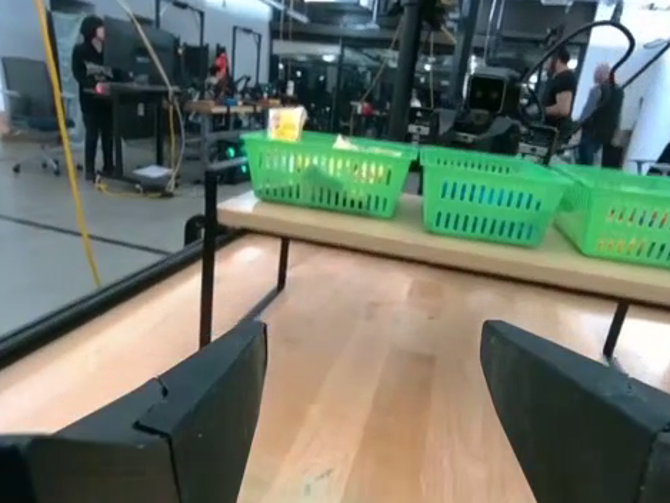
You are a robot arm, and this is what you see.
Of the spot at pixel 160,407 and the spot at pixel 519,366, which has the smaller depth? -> the spot at pixel 160,407
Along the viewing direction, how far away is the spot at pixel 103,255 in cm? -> about 278.3 cm
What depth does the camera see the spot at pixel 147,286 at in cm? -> about 55.5 cm
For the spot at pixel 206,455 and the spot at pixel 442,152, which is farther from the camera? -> the spot at pixel 442,152
